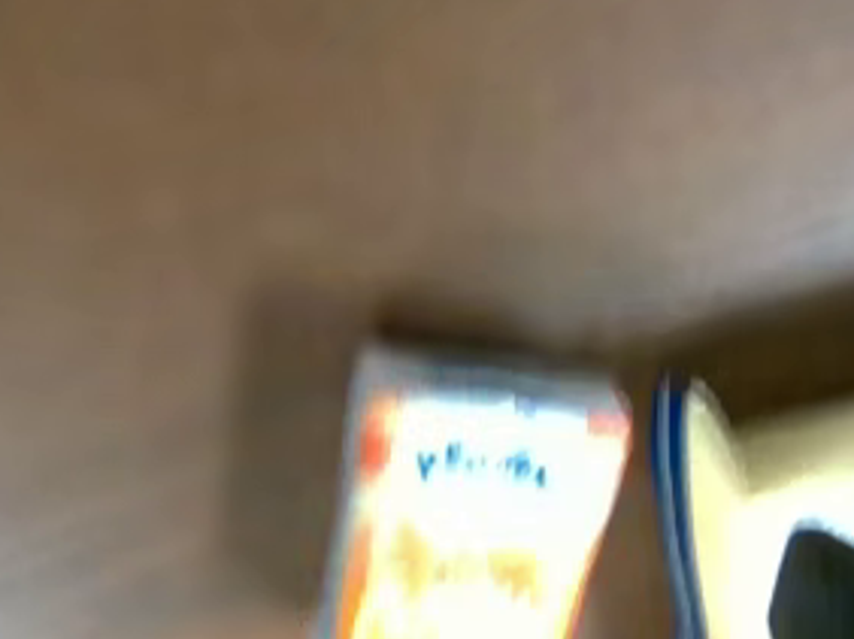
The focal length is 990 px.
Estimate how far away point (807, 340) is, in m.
0.215
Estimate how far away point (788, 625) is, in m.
0.092
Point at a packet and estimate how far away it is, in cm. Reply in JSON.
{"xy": [486, 449], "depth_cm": 18.6}
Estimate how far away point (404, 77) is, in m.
0.202
